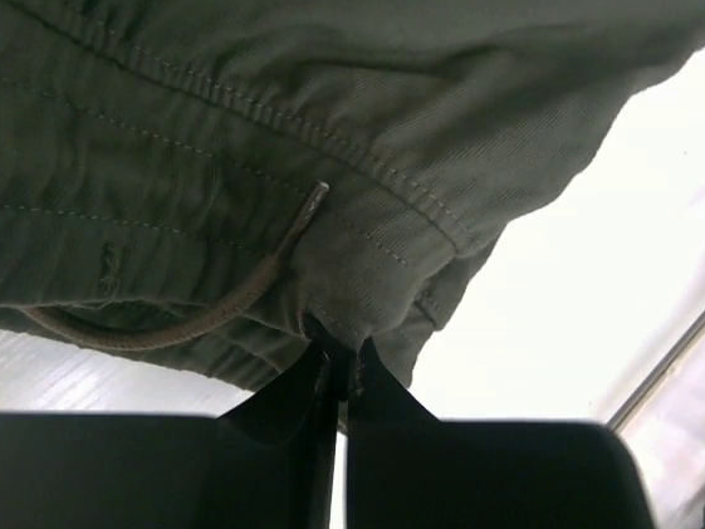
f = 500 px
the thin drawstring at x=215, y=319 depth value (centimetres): 13.2
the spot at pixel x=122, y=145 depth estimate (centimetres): 11.7
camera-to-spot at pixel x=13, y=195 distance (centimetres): 10.4
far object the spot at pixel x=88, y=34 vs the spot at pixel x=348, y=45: spot at pixel x=348, y=45
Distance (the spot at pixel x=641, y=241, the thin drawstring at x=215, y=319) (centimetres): 28.8
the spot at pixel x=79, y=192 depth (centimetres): 11.2
